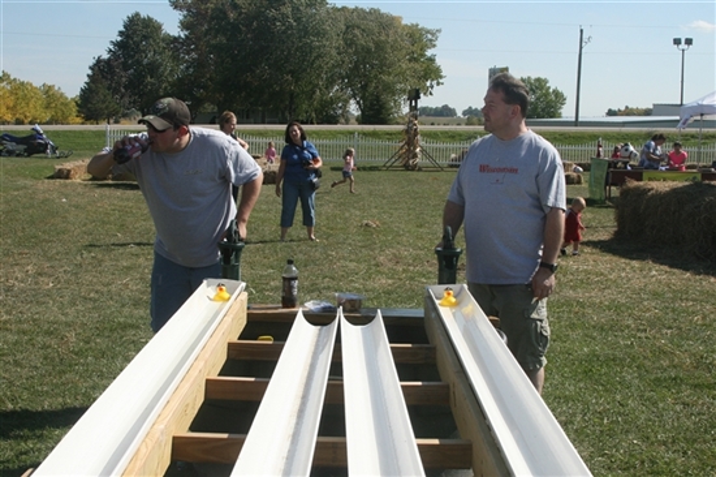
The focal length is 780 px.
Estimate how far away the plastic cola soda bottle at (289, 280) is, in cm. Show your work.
Opposite edges: (290, 258), (289, 308)
True size ≈ 28.8 cm
Apparent size = sqrt((290 - 289)^2 + (308 - 258)^2) = 50 px
Distance = focal length * true size / apparent size = 780 * 28.8 / 50 = 449.3 cm
